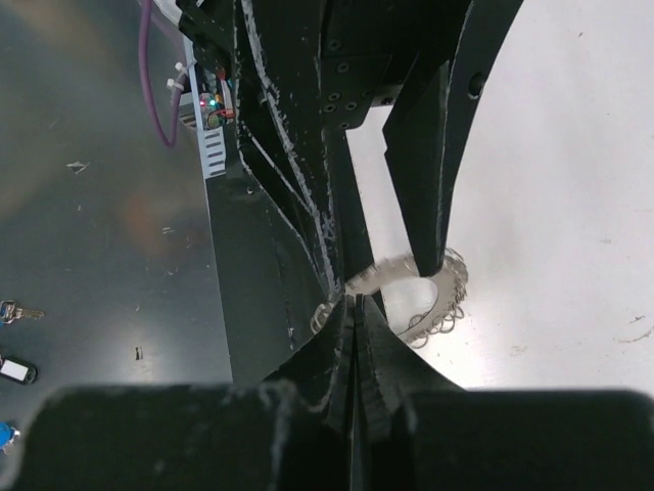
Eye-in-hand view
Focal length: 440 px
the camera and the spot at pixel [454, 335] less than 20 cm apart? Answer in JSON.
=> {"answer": false}
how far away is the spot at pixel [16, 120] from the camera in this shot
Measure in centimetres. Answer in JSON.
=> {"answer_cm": 56.0}
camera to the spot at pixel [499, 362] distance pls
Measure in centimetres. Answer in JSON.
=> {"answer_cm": 41.2}
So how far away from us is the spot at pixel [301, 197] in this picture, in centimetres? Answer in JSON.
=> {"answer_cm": 17.8}
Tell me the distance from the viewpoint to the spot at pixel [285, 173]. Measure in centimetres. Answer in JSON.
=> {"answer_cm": 18.2}
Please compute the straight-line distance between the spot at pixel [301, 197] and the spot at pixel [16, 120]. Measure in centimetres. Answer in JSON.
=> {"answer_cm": 54.4}
